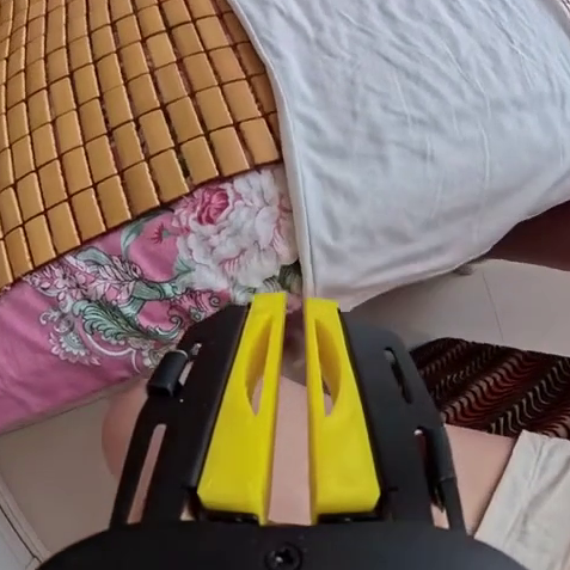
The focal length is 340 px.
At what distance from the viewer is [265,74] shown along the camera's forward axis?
259 mm

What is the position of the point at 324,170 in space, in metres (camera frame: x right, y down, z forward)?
(0.031, -0.090, 0.254)

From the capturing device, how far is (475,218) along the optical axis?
0.285m

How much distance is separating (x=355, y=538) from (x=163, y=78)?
0.323 meters

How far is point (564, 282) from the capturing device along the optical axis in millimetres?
951

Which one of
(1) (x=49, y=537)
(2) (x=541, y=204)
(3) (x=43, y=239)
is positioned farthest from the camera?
(1) (x=49, y=537)

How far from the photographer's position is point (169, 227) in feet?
0.822

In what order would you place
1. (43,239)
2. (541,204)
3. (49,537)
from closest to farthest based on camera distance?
1. (43,239)
2. (541,204)
3. (49,537)

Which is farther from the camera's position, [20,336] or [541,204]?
[541,204]

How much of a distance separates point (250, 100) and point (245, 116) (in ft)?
0.052

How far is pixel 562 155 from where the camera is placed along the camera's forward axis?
0.910 feet

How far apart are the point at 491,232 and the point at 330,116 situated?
0.652 feet

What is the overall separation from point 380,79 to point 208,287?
0.231 m

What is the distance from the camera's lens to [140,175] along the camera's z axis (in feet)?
0.806

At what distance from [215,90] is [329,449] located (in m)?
0.278

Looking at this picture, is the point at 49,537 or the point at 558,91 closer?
the point at 558,91

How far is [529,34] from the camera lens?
277 mm

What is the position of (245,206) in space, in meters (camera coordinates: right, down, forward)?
(-0.030, -0.060, 0.253)

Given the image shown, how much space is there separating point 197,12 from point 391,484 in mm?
372

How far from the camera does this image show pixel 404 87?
0.849 feet

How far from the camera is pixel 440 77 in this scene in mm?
264

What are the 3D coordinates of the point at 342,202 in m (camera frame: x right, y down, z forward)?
(0.045, -0.065, 0.259)
